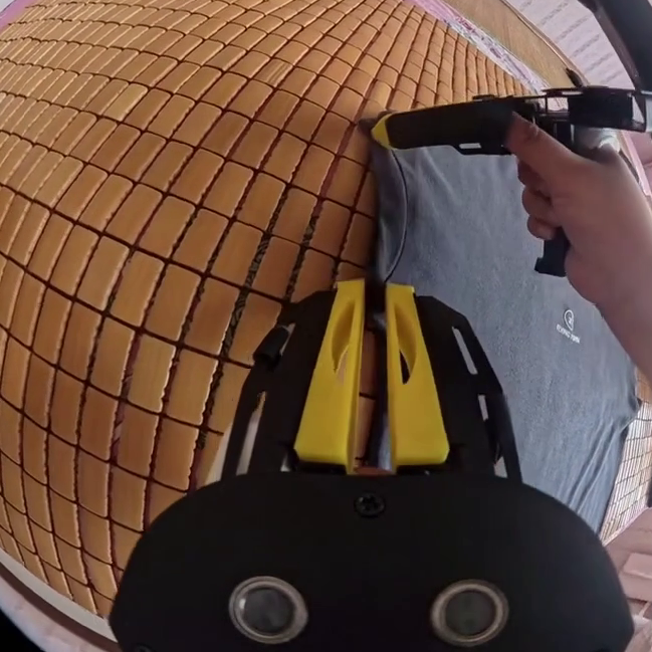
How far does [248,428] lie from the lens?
0.075 m

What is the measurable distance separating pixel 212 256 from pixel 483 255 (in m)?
0.225

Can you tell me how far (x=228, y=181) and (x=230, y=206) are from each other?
1.9 cm

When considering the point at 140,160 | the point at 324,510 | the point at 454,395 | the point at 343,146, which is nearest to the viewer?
the point at 324,510

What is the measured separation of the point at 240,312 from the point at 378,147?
0.175m

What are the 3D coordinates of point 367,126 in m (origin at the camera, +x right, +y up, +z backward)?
(0.030, 0.174, -0.207)

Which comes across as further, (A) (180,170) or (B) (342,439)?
(A) (180,170)

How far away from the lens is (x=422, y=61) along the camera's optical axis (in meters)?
0.246

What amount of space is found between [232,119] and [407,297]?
0.192m

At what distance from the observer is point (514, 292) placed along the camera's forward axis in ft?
0.782

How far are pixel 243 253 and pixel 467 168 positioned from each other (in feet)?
0.770

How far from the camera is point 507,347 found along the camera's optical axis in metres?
0.227

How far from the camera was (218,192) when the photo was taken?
170 mm

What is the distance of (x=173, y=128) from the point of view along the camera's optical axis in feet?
0.536

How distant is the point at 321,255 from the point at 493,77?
48.9cm

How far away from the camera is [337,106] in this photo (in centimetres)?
20.1

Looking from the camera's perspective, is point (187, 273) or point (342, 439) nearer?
point (342, 439)

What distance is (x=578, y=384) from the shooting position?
0.869ft

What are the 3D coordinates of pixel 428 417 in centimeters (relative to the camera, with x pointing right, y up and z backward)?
(2.5, -2.4, -6.9)

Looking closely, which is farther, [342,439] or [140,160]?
[140,160]

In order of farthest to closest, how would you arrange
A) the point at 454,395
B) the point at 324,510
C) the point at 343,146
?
the point at 343,146 > the point at 454,395 > the point at 324,510

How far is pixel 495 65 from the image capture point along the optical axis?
321 millimetres

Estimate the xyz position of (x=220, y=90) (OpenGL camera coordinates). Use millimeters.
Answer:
(-97, 182, -174)
